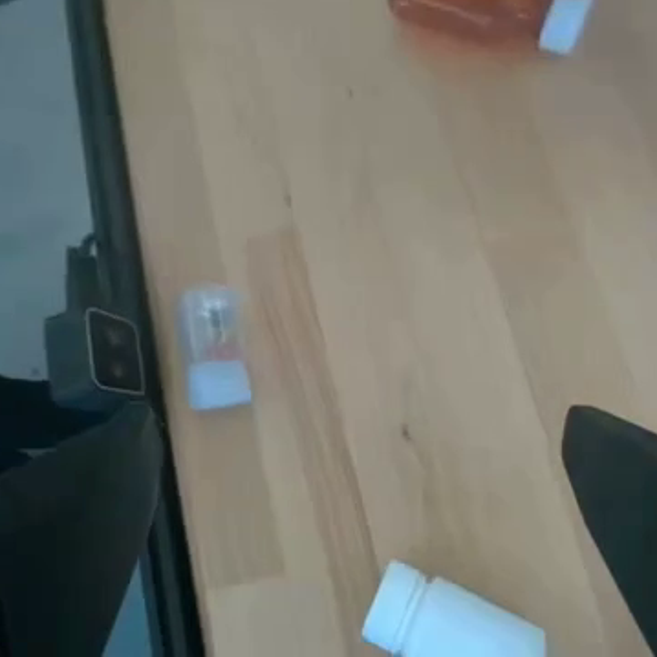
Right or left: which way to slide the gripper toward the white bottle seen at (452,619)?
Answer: right
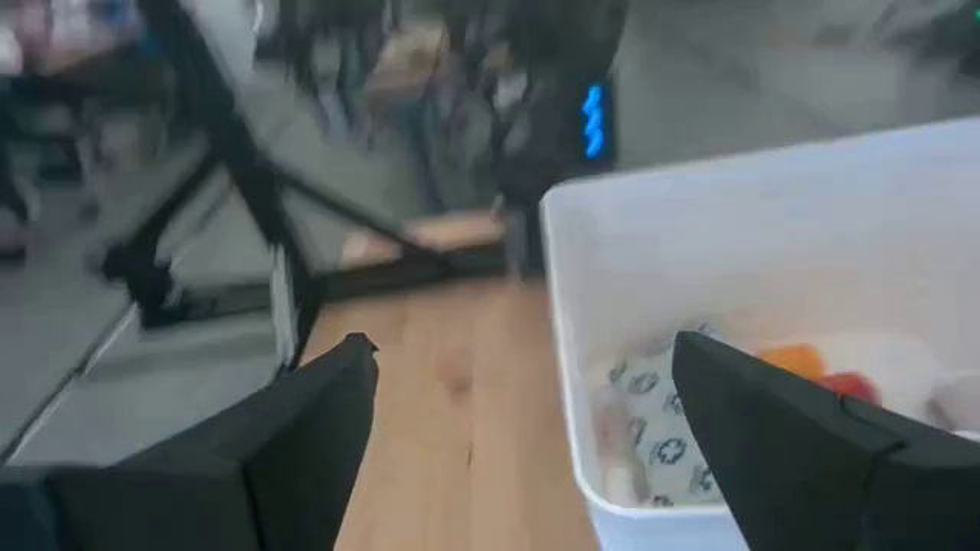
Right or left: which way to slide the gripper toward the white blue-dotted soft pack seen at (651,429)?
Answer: right
